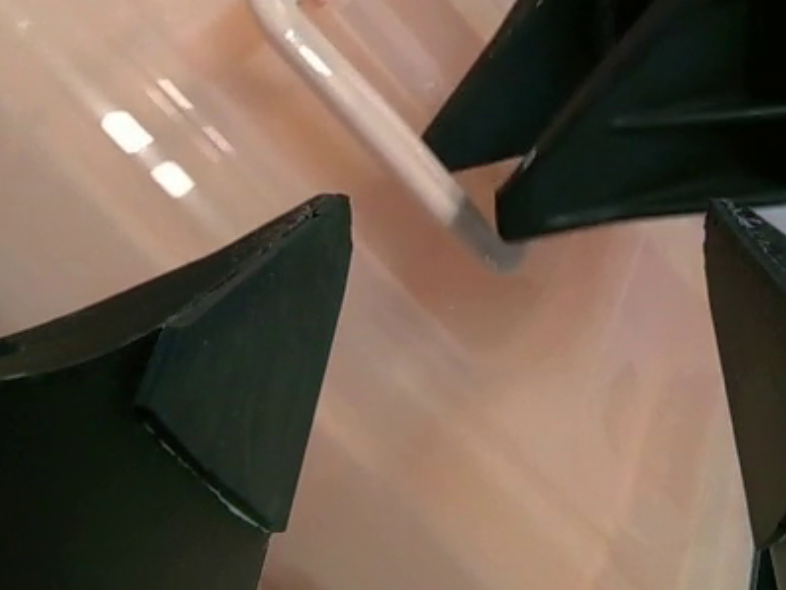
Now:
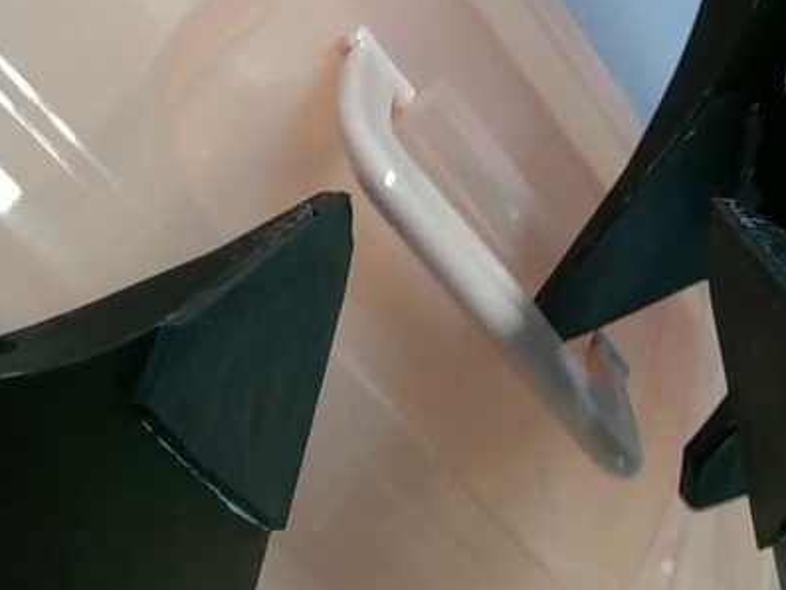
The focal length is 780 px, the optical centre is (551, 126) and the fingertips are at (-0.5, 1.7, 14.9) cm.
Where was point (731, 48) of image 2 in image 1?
out of view
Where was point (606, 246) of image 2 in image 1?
[478, 91]
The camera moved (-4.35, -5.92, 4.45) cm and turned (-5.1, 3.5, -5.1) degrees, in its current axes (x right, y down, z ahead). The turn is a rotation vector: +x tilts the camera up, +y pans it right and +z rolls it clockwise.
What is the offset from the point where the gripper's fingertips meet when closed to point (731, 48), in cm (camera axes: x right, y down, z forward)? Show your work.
Match in image 1: out of view, so can't triangulate
Estimated depth ≈ 18.6 cm
Right of the camera = (x - centre x) * depth / focal length = (731 - 551) * 18.6 / 780 = 4.3 cm
Down from the camera = (y - centre y) * depth / focal length = (48 - 126) * 18.6 / 780 = -1.9 cm
Offset = (right, down, depth) - fingertips = (4.3, -1.9, 18.6) - (-0.5, 1.7, 14.9) = (4.8, -3.6, 3.7) cm
Would closing now pinch that exact spot? no
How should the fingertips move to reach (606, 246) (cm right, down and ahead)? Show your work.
Match in image 1: (478, 91)
Lens distortion: small
Without the rotation = (478, 91) rotated by (5.1, -3.5, 5.1) degrees = (435, 12)
Disparity in y = 12 - 246 = -234 px
Pixels from centre = 12 - 126 = -114 px
Depth = (focal length * move down - pixels from centre * move ahead) / disparity = (780 * (-5.92) - (-114) * 4.45) / (-234) = (-4617.6 - (-507.3)) / (-234) = -4110.3 / (-234) = 17.6 cm
Right of the camera = (x - centre x) * depth / focal length = (606 - 551) * 17.6 / 780 = 1.2 cm
Down from the camera = (y - centre y) * depth / focal length = (246 - 126) * 17.6 / 780 = 2.7 cm
Offset = (right, down, depth) - fingertips = (1.2, 2.7, 17.6) - (-0.5, 1.7, 14.9) = (1.7, 1.0, 2.7) cm
Would closing now pinch that exact spot? no
